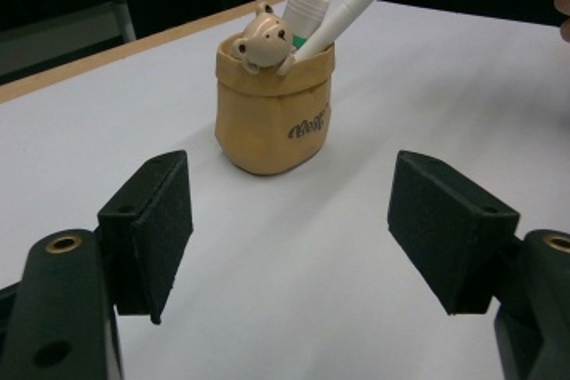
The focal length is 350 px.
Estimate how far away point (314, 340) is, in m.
0.16
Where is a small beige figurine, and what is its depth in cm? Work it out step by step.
Location: (261, 48)
Edges: (246, 27), (289, 70)
Size in pixels = √((289 − 246)² + (70 − 27)²) = 61 px
Actual size ≈ 3.3 cm
Distance = focal length × actual size ÷ size in pixels = 350 × 3.3 ÷ 61 = 18.9 cm
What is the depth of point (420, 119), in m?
0.30
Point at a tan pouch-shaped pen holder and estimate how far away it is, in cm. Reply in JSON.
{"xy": [272, 117], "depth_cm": 21.7}
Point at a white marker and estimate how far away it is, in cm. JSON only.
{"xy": [337, 23], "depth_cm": 20.7}
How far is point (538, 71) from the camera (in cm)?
35.7
